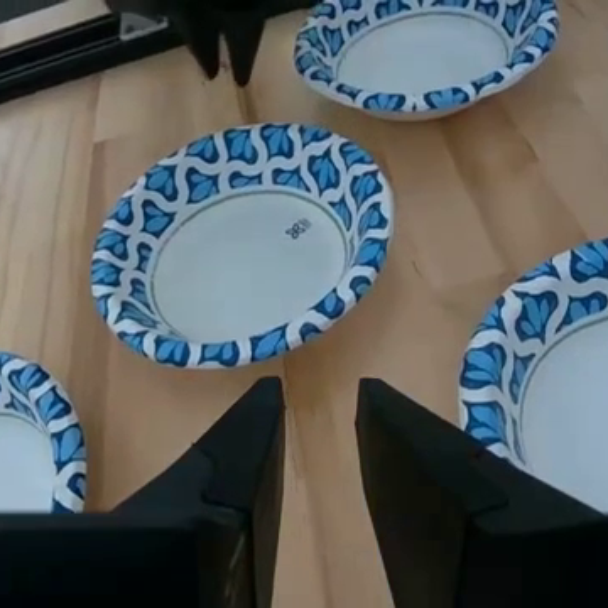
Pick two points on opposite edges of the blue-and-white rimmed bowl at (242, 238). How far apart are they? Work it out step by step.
Physical span ≈ 17.7 cm
Edges: (108, 322), (378, 168)
Span in the image = √((378 - 108)² + (322 - 168)²) = 311 px
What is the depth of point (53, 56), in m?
0.557
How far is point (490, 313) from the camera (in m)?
0.255
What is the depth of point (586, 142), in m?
0.354
